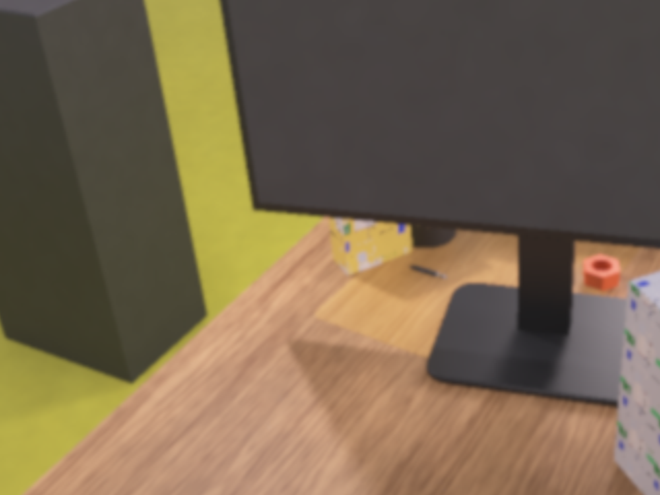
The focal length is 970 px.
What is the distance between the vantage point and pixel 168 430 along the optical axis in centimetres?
95.6

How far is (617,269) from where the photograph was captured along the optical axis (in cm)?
106.9

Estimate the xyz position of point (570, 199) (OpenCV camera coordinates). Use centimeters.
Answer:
(22.6, -4.6, 89.7)

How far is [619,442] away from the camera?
0.841 metres

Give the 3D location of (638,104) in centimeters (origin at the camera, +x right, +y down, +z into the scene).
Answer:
(26.9, -12.5, 82.5)

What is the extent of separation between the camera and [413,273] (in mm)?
1138

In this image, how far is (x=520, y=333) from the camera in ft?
3.309

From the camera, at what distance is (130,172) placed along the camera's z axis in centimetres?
228.3

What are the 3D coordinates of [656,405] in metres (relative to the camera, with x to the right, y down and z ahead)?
(0.262, 0.127, 0.763)

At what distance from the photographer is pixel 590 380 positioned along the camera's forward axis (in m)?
0.936

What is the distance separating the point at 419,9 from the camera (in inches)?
33.23

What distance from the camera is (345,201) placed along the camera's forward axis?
983 mm
